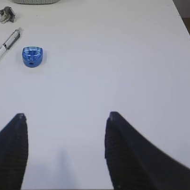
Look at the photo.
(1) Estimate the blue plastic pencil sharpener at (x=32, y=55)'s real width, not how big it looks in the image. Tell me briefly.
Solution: 0.036 m or so.
